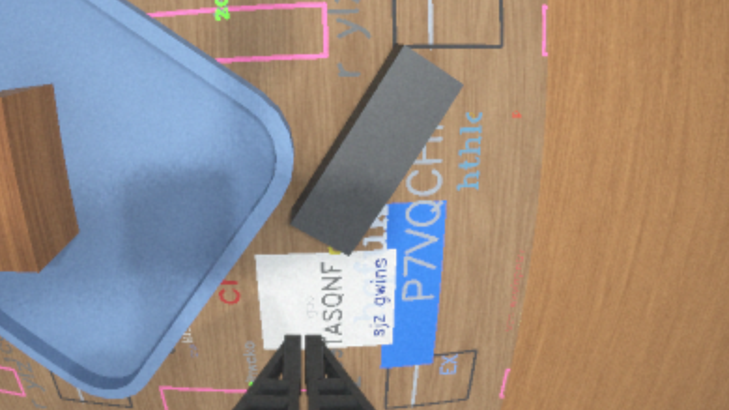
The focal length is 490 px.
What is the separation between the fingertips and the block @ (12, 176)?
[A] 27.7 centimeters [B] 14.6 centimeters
[B]
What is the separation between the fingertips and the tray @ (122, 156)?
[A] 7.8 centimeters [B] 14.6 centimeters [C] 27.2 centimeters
[B]
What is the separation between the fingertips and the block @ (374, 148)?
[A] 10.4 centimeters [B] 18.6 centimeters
[A]
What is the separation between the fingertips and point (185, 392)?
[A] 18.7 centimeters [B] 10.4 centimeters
[A]
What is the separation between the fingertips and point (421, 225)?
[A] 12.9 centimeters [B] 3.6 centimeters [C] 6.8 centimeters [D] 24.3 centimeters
[A]
